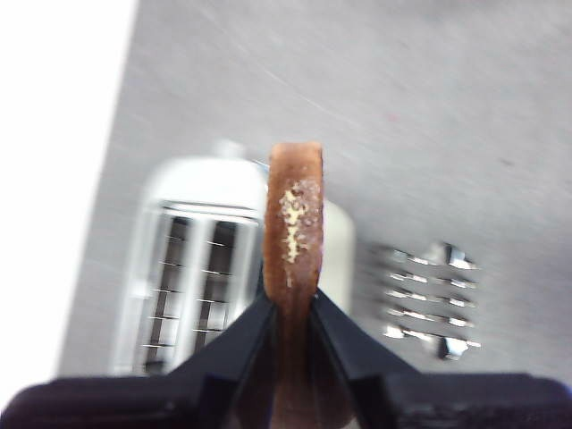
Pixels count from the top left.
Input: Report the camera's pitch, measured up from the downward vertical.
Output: 32 degrees.
